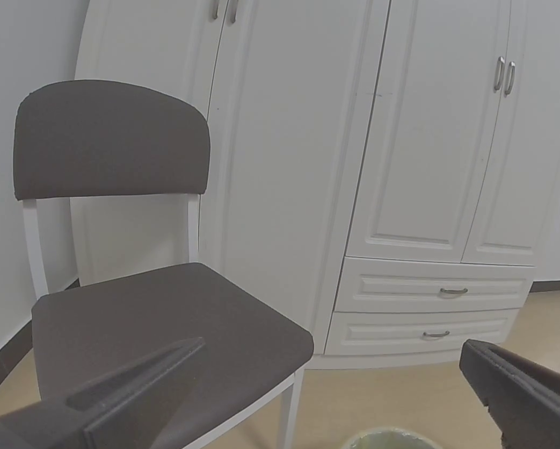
Question: 30 centimetres: is the spot at pixel (154, 66) farther than that from the camera?
A: Yes
B: No
Answer: A

Question: I'm trying to tell which is farther from the camera, the spot at pixel (198, 6) or the spot at pixel (77, 217).
A: the spot at pixel (198, 6)
B: the spot at pixel (77, 217)
Answer: B

Question: I'm checking: the spot at pixel (266, 287) further than 37 centimetres from the camera?
A: Yes
B: No
Answer: A

